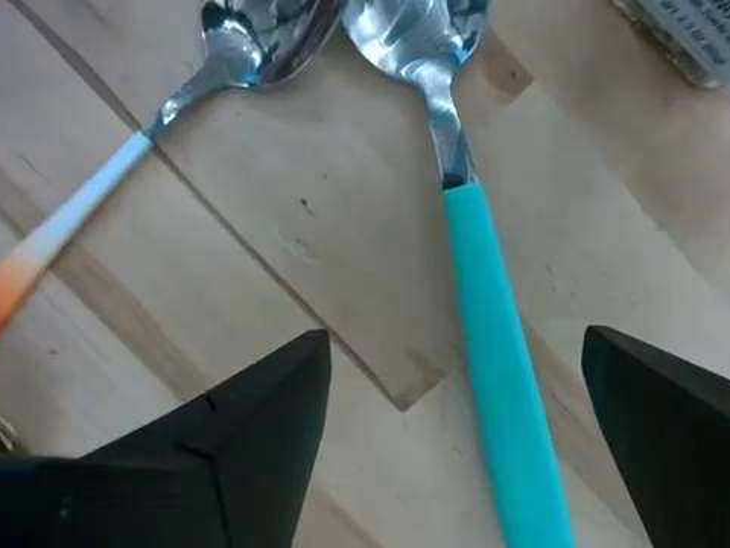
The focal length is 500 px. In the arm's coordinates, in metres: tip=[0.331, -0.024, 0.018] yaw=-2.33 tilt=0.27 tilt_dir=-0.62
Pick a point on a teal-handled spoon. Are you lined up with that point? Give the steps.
Teal-handled spoon: at (485, 335)
Spot straight below the gripper: (465, 336)
Error right in the picture ≈ 0.005 m
Error up in the picture ≈ 0.001 m
Picture right, in the arm's axes = (cos(yaw), sin(yaw)) = (cos(-2.33), sin(-2.33)) = (-0.688, -0.725)
Picture up, in the arm's axes = (-sin(yaw), cos(yaw)) = (0.725, -0.688)
Move = error right × picture right + error up × picture up = 0.005 × (-0.688, -0.725) + 0.001 × (0.725, -0.688) = (-0.003, -0.004) m
New position = tip + move = (0.331, -0.024) + (-0.003, -0.004) = (0.328, -0.028) m
Length of the move = √((-0.003)² + (-0.004)²) = 0.005 m
Lined up (within 0.02 m)? 0.005 < 0.02, so yes
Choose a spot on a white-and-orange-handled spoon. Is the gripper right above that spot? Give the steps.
White-and-orange-handled spoon: at (120, 160)
Spot straight below the gripper: (465, 336)
Error right in the picture ≈ -0.091 m
Error up in the picture ≈ 0.046 m
Picture right, in the arm's axes = (cos(yaw), sin(yaw)) = (cos(-2.33), sin(-2.33)) = (-0.688, -0.725)
Picture up, in the arm's axes = (-sin(yaw), cos(yaw)) = (0.725, -0.688)
Move = error right × picture right + error up × picture up = -0.091 × (-0.688, -0.725) + 0.046 × (0.725, -0.688) = (0.096, 0.034) m
New position = tip + move = (0.331, -0.024) + (0.096, 0.034) = (0.427, 0.010) m
Length of the move = √(0.096² + 0.034²) = 0.102 m
Lined up (within 0.02 m)? 0.102 ≥ 0.02, so no
